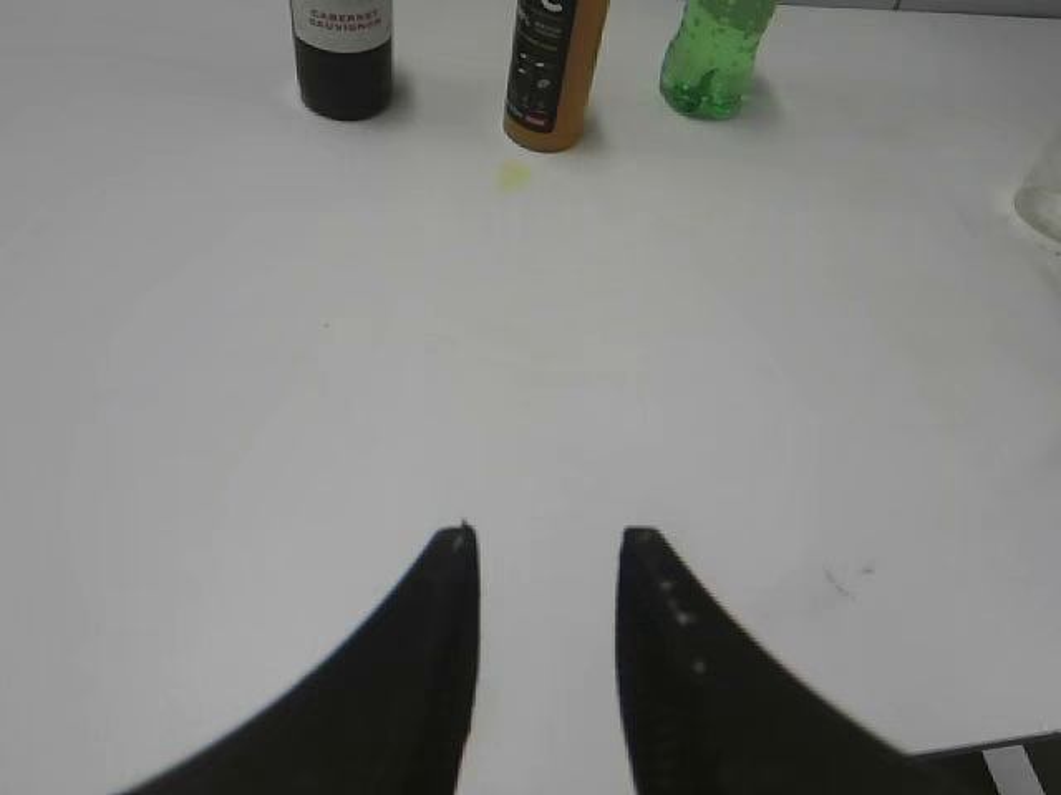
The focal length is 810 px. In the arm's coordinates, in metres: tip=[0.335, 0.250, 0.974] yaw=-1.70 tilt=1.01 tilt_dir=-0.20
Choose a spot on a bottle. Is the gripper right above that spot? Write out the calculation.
Bottle: pixel (557, 32)
Going straight down, the gripper lands: below the image
Gap right in the image: about 0.021 m
Gap up in the image: about 0.379 m
Image right, in the arm's axes = (cos(yaw), sin(yaw)) = (cos(-1.70), sin(-1.70)) = (-0.129, -0.992)
Image up, in the arm's axes = (-sin(yaw), cos(yaw)) = (0.992, -0.129)
Move = gap right * image right + gap up * image up = 0.021 * (-0.129, -0.992) + 0.379 * (0.992, -0.129) = (0.373, -0.070) m
Target = tip + move = (0.335, 0.250) + (0.373, -0.070) = (0.708, 0.180) m
Length of the move = sqrt(0.373^2 + (-0.070)^2) = 0.380 m
Lined up (within 0.02 m)? 0.380 >= 0.02, so no
